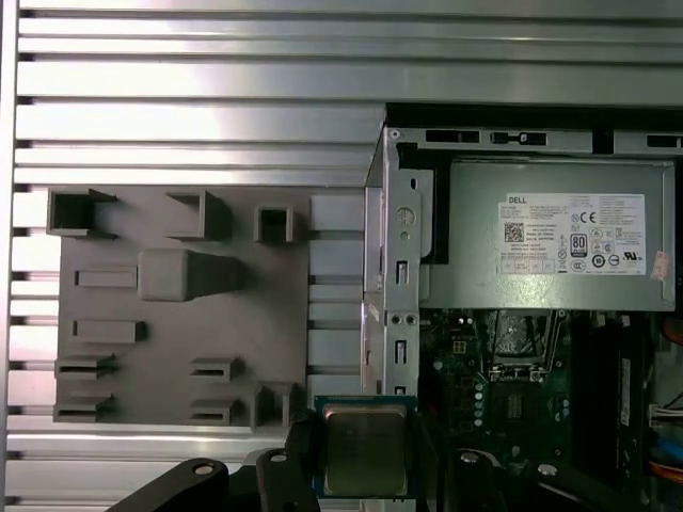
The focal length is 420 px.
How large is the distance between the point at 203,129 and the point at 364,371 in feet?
0.83

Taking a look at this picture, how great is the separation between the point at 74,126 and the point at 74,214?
0.297ft

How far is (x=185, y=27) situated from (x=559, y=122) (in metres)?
0.34

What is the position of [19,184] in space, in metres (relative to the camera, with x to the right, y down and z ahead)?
(-0.293, -0.070, 0.379)

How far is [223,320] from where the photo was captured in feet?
1.21

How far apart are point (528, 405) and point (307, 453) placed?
0.29m

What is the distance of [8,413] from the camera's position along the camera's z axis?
1.223ft

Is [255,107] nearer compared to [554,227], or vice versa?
[554,227]

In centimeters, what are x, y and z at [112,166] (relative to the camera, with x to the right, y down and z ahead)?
(-20.7, -8.5, 37.8)

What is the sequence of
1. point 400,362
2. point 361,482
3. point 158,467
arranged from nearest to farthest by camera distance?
point 361,482 → point 400,362 → point 158,467

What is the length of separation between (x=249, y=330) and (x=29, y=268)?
208mm

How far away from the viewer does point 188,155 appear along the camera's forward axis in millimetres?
378

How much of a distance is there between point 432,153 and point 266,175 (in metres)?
0.20

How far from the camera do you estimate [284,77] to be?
14.95 inches

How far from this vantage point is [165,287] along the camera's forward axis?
0.23 m

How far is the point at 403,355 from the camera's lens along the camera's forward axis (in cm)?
20.1

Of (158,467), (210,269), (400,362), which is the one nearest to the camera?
(400,362)

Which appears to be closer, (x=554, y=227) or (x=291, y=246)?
(x=554, y=227)

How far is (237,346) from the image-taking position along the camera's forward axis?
14.46 inches

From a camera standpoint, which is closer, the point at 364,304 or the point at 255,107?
the point at 364,304

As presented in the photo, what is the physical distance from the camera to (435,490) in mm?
111

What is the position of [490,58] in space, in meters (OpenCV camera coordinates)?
(0.135, -0.185, 0.381)

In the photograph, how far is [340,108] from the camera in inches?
14.92
